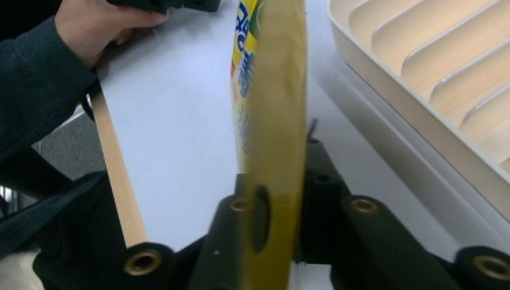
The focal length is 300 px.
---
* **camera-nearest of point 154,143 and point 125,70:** point 154,143
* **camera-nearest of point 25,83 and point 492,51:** point 492,51
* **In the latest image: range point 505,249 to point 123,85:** 36.3 centimeters
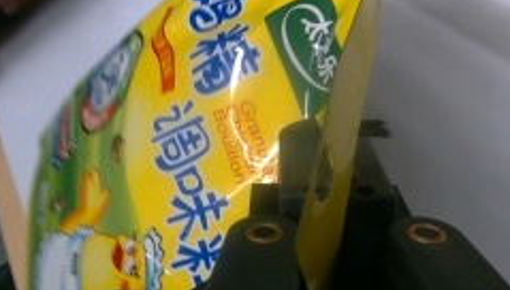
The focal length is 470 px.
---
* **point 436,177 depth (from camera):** 15.1 centimeters
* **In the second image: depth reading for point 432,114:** 16.1 centimeters
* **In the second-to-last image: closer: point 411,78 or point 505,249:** point 505,249
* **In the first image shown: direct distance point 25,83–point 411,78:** 37.0 centimeters
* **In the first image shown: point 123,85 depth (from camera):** 33.5 centimeters
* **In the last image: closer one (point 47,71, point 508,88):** point 508,88
